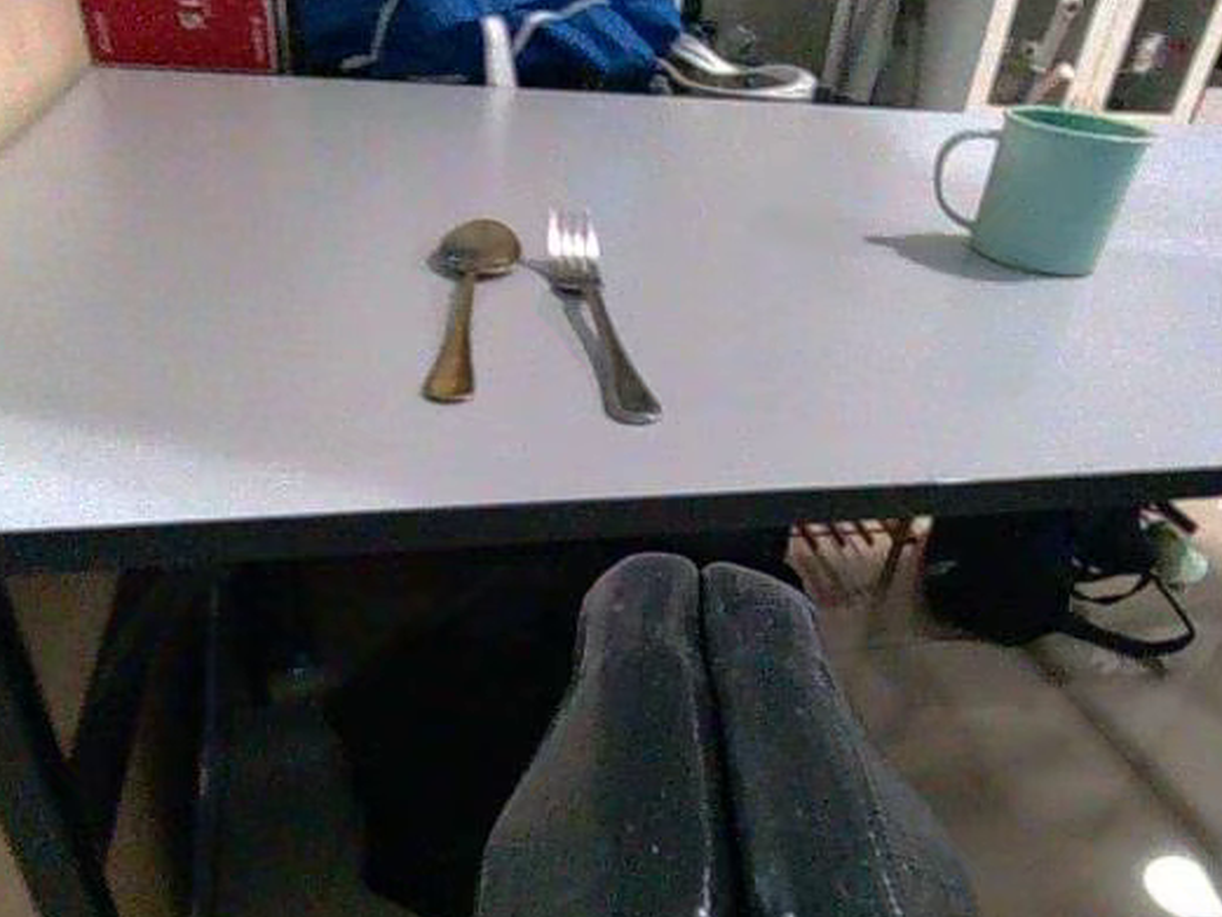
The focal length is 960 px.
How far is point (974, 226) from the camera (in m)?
0.593
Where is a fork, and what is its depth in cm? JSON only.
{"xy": [571, 231], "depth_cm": 50.9}
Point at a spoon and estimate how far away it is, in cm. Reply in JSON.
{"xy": [481, 249], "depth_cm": 48.4}
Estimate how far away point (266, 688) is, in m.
1.179
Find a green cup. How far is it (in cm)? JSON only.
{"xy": [1066, 162], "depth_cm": 54.0}
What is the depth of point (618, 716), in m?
0.069
